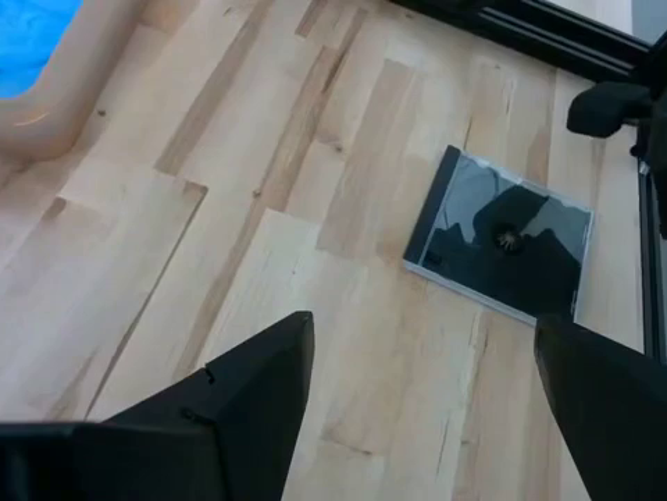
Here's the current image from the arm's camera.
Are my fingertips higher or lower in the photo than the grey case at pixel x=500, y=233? lower
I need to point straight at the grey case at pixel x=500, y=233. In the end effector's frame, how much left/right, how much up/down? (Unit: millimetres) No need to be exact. 83 to the right; 55 down
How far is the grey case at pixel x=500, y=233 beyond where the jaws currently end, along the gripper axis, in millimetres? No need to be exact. 261
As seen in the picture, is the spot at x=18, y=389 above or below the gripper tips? below
